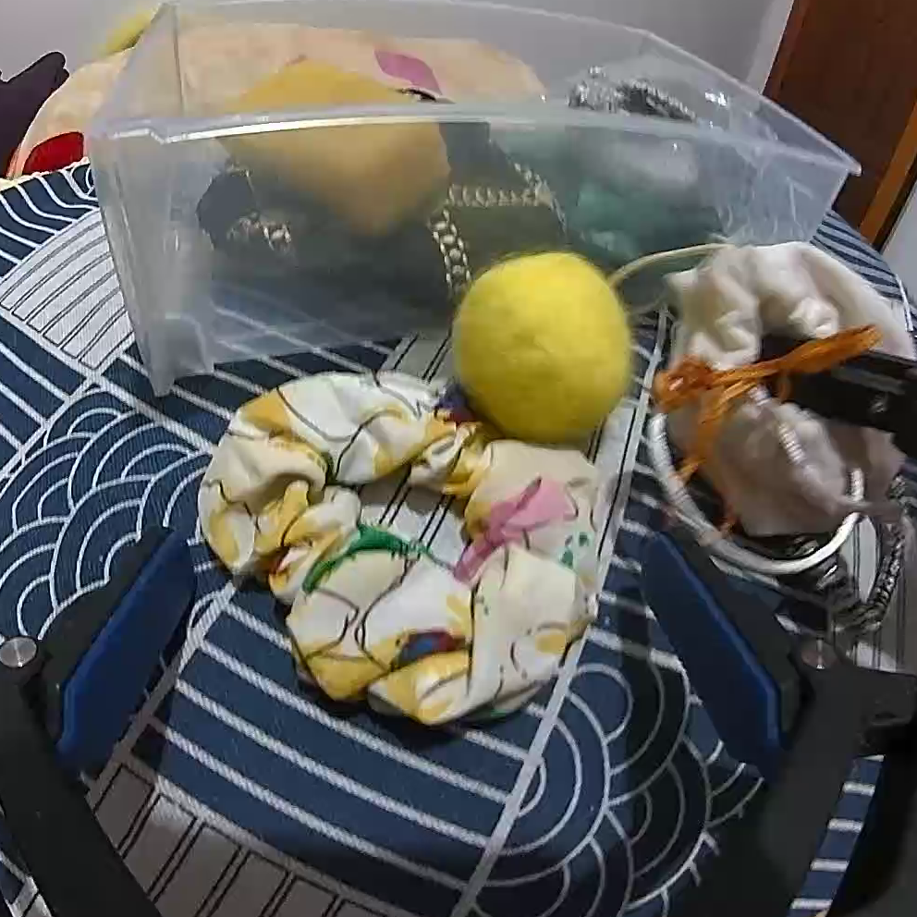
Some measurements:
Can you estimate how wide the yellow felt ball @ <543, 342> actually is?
4.1 cm
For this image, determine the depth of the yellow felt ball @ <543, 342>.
11.7 cm
